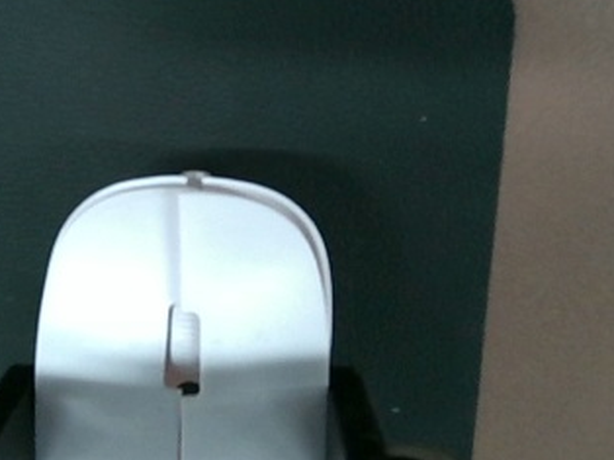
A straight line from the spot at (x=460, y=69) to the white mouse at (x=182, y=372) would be 8.8 cm long.
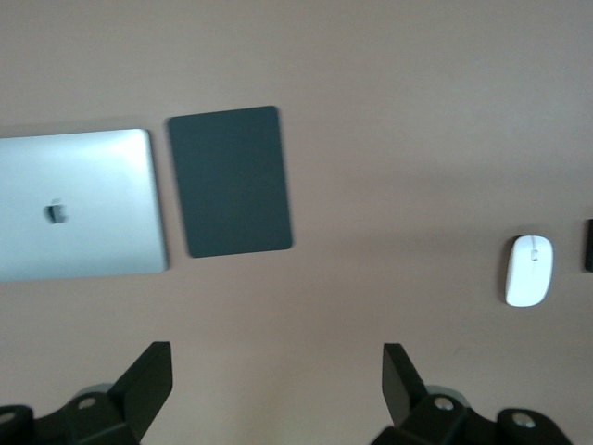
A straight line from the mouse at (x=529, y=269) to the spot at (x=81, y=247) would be 67.1 cm long.
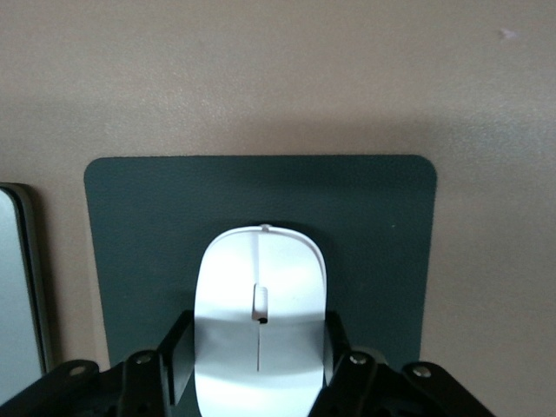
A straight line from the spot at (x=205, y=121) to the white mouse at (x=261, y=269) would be 7.0 cm long.
